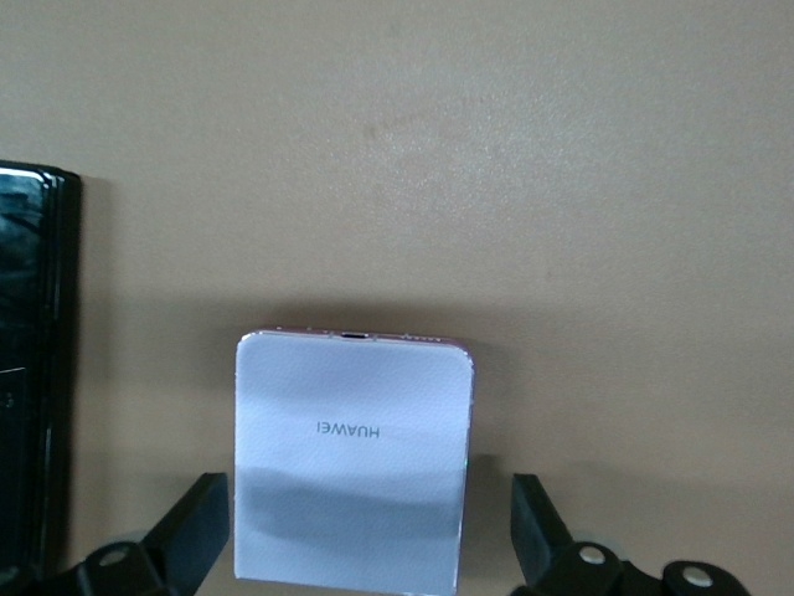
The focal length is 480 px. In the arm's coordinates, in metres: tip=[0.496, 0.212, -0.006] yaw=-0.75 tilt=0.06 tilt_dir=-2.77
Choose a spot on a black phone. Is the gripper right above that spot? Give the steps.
Black phone: at (40, 195)
Spot straight below the gripper: (370, 485)
Gap right in the picture ≈ -0.098 m
Gap up in the picture ≈ 0.099 m
Picture right, in the arm's axes = (cos(yaw), sin(yaw)) = (cos(-0.75), sin(-0.75)) = (0.732, -0.682)
Picture up, in the arm's axes = (-sin(yaw), cos(yaw)) = (0.682, 0.732)
Move = gap right × picture right + gap up × picture up = -0.098 × (0.732, -0.682) + 0.099 × (0.682, 0.732) = (-0.004, 0.139) m
Goal = tip + move = (0.496, 0.212) + (-0.004, 0.139) = (0.492, 0.351) m
Distance to move = √((-0.004)² + 0.139²) = 0.139 m
Lined up (within 0.02 m)? 0.139 ≥ 0.02, so no
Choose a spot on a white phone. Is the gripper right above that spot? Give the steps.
White phone: at (354, 421)
Spot straight below the gripper: (370, 485)
Gap right in the picture ≈ -0.004 m
Gap up in the picture ≈ 0.028 m
Picture right, in the arm's axes = (cos(yaw), sin(yaw)) = (cos(-0.75), sin(-0.75)) = (0.732, -0.682)
Picture up, in the arm's axes = (-sin(yaw), cos(yaw)) = (0.682, 0.732)
Move = gap right × picture right + gap up × picture up = -0.004 × (0.732, -0.682) + 0.028 × (0.682, 0.732) = (0.016, 0.023) m
Goal = tip + move = (0.496, 0.212) + (0.016, 0.023) = (0.512, 0.235) m
Distance to move = √(0.016² + 0.023²) = 0.028 m
Lined up (within 0.02 m)? 0.028 ≥ 0.02, so no
